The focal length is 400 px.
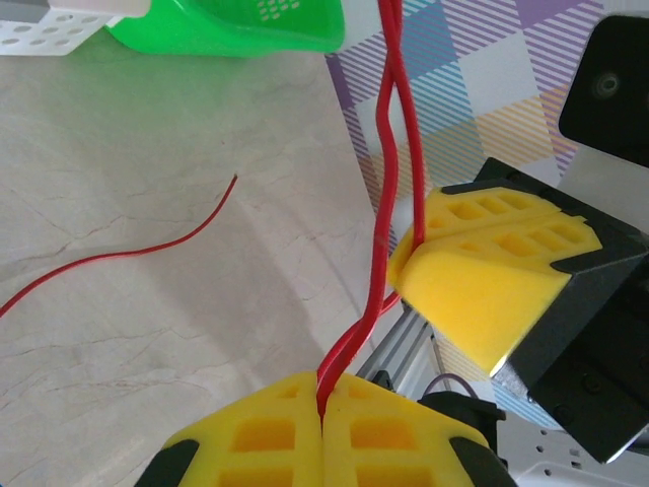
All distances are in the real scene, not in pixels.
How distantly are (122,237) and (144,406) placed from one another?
11.3 centimetres

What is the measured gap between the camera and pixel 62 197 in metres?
0.243

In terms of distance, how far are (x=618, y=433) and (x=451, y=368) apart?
63.9cm

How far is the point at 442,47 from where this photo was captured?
0.584 meters

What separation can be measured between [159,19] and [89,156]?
99mm

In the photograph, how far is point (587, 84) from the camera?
0.137m

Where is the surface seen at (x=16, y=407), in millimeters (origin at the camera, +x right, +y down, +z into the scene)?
(-156, 84, 204)

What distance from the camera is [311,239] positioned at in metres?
0.461

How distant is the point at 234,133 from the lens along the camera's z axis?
1.271ft

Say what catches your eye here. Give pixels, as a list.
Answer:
- cables [384, 217]

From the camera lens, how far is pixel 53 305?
22.7 centimetres

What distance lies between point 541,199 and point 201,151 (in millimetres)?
284

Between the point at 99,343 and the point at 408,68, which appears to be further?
the point at 408,68

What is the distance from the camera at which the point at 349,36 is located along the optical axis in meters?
0.644

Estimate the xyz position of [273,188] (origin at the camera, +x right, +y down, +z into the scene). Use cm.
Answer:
(-4.8, -6.0, 41.9)

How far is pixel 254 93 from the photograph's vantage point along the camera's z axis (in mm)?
426

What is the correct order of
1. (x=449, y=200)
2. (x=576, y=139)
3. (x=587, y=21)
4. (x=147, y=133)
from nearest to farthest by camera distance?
(x=449, y=200), (x=576, y=139), (x=147, y=133), (x=587, y=21)

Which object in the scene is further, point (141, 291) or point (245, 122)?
point (245, 122)
